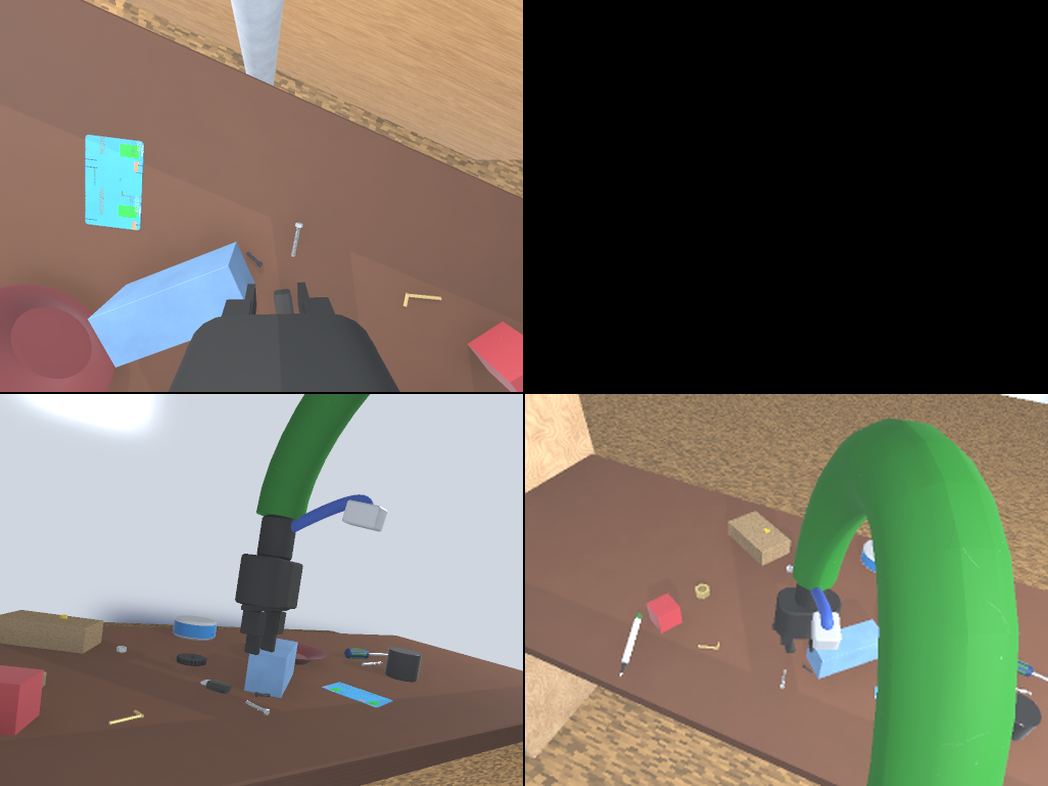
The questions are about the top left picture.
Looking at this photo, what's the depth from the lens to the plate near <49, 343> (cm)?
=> roughly 24.0 centimeters
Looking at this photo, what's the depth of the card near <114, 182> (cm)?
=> roughly 21.6 centimeters
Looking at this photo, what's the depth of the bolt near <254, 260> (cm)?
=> roughly 22.1 centimeters
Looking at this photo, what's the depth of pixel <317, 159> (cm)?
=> roughly 21.0 centimeters
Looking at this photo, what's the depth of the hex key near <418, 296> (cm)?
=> roughly 22.7 centimeters
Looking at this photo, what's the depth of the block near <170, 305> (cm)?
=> roughly 17.8 centimeters
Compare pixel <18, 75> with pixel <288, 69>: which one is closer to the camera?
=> pixel <18, 75>
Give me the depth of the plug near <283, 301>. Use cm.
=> roughly 22.2 centimeters
